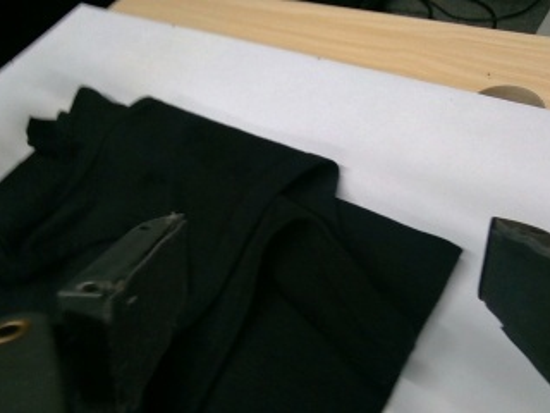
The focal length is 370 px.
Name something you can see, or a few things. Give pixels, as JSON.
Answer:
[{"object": "round notch", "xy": [511, 95]}]

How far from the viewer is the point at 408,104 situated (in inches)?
10.17

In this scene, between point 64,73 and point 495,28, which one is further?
point 495,28

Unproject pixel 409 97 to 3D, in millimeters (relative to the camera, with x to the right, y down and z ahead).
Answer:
(97, -78, 261)

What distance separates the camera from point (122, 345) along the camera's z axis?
0.068m

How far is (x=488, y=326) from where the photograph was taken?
0.170 m

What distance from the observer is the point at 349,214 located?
21.7 centimetres

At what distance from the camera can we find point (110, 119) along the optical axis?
339 millimetres

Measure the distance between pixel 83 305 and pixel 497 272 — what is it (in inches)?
3.54

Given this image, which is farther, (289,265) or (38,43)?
(38,43)

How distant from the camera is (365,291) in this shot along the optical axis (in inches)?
7.45

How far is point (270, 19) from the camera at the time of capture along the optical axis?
411mm

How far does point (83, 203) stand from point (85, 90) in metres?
0.136

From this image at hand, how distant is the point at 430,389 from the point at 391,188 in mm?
113

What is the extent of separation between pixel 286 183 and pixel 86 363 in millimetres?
184

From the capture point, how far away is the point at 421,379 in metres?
0.168

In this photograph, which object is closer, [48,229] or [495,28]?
[48,229]

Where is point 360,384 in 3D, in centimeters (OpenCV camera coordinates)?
(4.0, 8.3, 17.2)
